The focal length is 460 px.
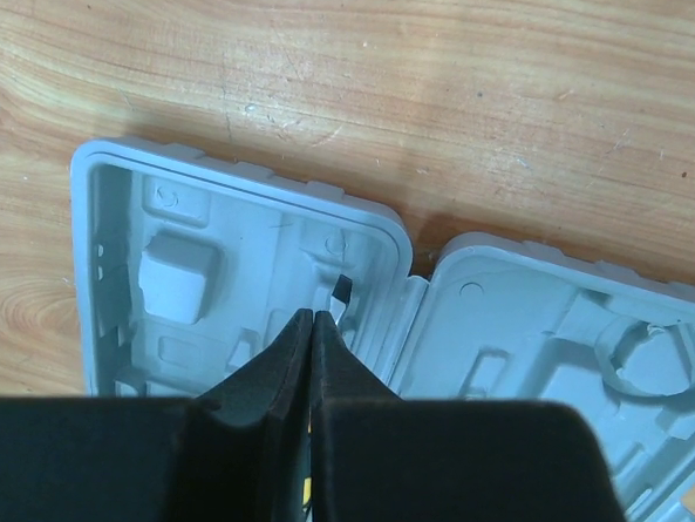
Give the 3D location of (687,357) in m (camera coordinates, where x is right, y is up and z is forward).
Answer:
(0.119, -0.034, 0.162)

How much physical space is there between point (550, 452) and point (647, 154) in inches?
5.84

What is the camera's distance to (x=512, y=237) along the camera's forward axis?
0.17 metres

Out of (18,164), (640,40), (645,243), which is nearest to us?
(640,40)

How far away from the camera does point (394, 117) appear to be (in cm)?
15.2

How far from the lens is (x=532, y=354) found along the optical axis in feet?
0.58

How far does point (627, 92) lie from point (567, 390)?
106 millimetres

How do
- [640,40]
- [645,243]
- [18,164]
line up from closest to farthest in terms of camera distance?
1. [640,40]
2. [645,243]
3. [18,164]

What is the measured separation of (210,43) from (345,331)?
0.12 m

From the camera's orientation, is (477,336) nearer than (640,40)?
No

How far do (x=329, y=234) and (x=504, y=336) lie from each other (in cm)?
7.7

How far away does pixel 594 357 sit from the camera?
0.17 m

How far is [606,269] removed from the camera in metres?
0.16

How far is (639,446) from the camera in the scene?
18.7 cm

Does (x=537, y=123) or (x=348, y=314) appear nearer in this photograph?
(x=537, y=123)

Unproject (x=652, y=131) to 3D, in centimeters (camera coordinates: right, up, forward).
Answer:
(9.4, 4.0, 14.3)

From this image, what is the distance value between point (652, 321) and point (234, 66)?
0.17 meters

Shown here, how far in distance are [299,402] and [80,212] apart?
0.410 ft

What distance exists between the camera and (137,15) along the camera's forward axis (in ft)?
0.49

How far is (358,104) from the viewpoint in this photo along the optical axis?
152mm

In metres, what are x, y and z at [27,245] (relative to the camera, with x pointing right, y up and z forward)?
(-0.145, 0.007, 0.200)

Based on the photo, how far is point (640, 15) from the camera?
130mm

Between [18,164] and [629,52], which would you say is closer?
[629,52]
